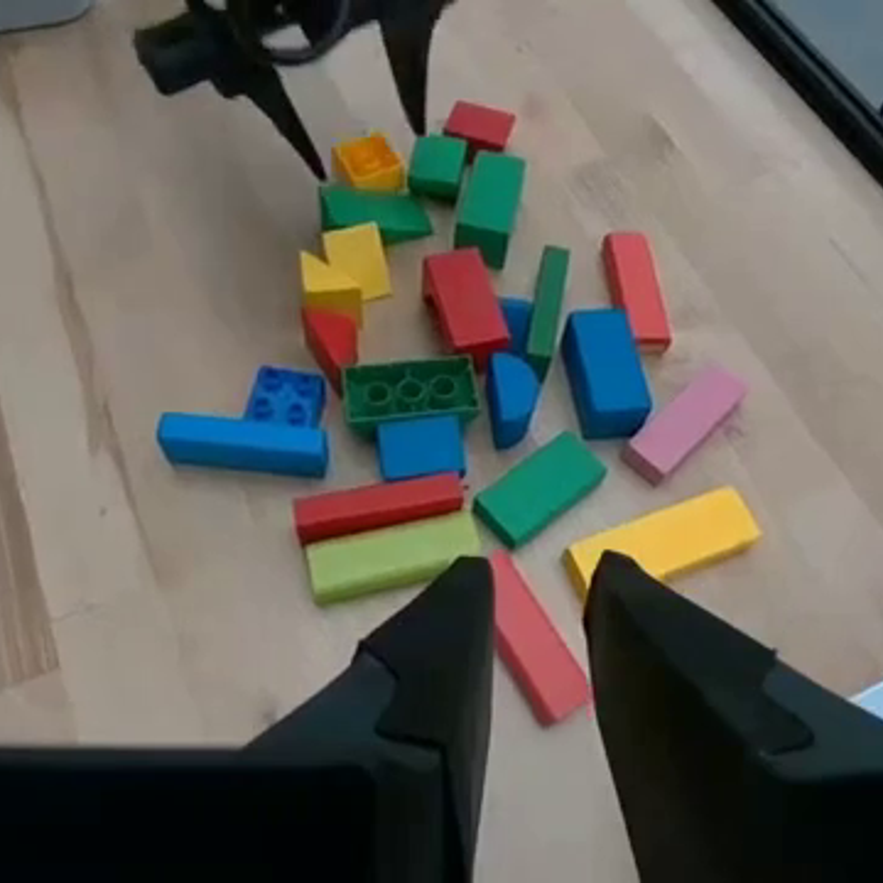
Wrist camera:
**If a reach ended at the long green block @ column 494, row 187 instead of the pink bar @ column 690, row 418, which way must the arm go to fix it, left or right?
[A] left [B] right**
B

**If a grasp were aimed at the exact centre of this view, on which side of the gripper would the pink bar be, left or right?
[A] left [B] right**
B

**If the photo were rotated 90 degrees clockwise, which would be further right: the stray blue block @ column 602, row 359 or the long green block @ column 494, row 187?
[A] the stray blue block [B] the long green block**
B

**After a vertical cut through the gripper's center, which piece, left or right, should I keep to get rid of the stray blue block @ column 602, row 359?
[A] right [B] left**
B

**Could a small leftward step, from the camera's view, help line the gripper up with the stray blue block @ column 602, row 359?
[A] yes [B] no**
B

